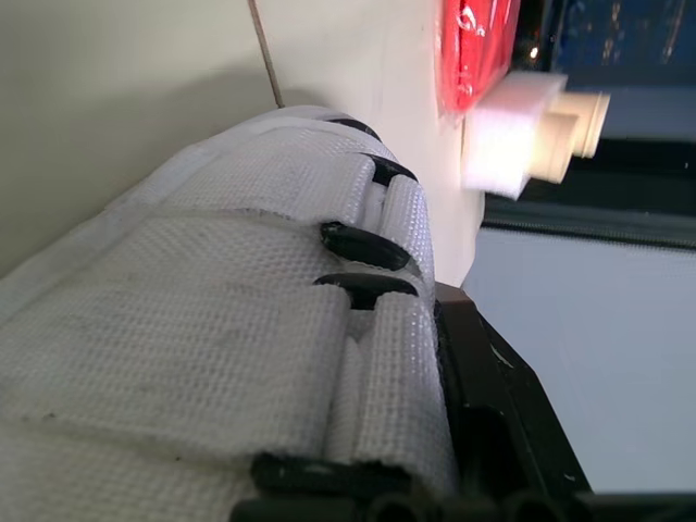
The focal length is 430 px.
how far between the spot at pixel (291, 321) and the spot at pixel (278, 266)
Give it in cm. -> 1.0
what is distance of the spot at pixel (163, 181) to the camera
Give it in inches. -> 3.2
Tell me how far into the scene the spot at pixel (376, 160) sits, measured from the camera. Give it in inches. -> 3.4
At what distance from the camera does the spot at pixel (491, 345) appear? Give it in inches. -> 2.6
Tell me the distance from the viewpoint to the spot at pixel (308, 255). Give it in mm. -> 68
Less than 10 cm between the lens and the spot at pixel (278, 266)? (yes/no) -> Yes
